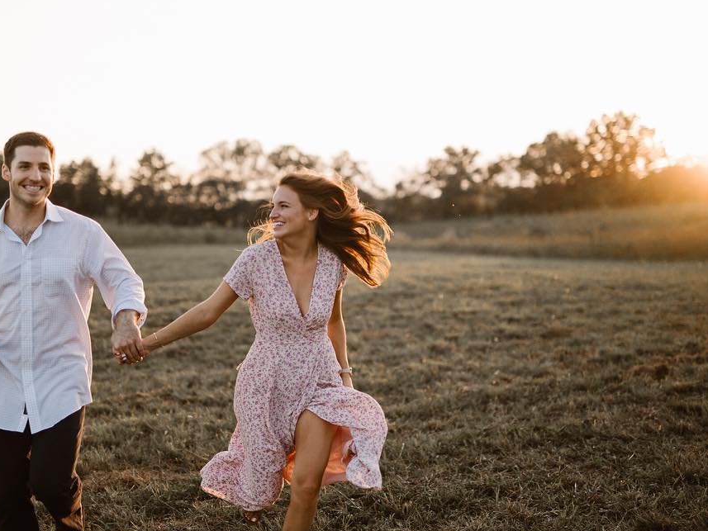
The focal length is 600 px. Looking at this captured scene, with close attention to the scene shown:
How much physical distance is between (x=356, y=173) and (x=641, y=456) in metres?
61.9

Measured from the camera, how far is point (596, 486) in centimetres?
458

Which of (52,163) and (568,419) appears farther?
(568,419)

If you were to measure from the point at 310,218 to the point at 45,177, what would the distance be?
1538 mm

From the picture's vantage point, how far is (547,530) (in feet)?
13.3

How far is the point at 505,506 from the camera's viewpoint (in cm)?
435

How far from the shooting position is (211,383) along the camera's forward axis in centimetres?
728

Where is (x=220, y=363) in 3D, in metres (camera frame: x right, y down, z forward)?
(-1.84, 1.36, 8.20)

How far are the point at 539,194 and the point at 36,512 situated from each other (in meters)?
46.1

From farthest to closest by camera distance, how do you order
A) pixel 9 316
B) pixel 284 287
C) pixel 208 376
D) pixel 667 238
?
pixel 667 238 → pixel 208 376 → pixel 284 287 → pixel 9 316

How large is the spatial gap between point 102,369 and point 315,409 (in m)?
5.43

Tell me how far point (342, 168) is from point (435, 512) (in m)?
63.3

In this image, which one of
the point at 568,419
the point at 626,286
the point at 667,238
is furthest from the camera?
the point at 667,238

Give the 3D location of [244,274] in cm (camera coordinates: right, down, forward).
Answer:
(-67, 6, 366)

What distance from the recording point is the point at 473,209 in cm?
4896

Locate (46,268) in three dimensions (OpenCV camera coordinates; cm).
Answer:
(-163, 2, 311)

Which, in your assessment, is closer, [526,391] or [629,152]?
[526,391]

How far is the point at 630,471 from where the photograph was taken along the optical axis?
4.82 meters

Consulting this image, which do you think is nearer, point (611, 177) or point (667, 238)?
point (667, 238)

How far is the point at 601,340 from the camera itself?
29.0 feet

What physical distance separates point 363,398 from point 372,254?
41.4 inches

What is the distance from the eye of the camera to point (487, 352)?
8598 mm

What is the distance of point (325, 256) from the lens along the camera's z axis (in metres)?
3.87
